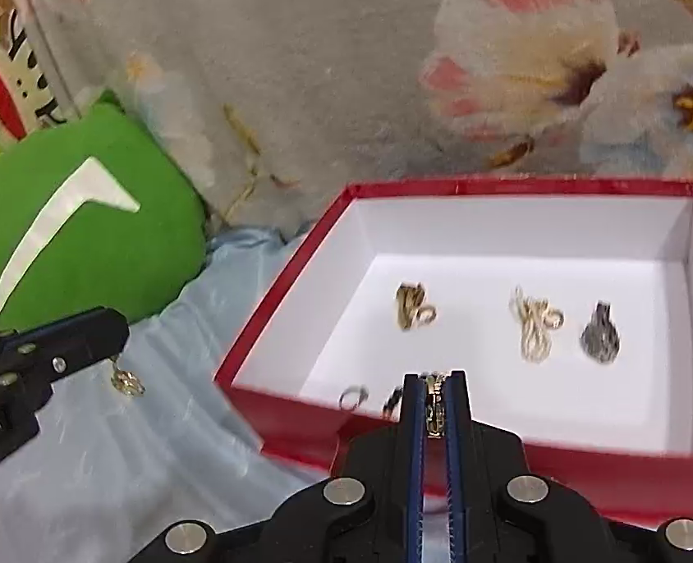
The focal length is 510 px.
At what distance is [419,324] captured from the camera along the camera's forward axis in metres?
0.440

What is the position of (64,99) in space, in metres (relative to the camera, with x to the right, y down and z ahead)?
(-0.411, -0.247, 0.610)

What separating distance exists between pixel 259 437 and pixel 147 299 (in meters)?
0.289

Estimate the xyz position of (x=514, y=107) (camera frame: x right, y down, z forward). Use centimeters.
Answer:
(14.5, -15.4, 41.3)

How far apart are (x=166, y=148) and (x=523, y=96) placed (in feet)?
1.415

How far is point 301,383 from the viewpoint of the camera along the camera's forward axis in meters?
0.430

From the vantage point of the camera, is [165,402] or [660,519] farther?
[165,402]

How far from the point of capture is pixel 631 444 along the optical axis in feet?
0.954

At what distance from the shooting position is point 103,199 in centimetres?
56.8

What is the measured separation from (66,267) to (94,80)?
0.848 ft

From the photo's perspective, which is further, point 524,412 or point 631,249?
point 631,249

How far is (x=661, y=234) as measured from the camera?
372 mm

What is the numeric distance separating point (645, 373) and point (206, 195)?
53.8cm

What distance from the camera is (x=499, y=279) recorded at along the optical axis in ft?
1.467

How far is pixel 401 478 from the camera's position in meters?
0.086

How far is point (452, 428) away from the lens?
0.327 ft
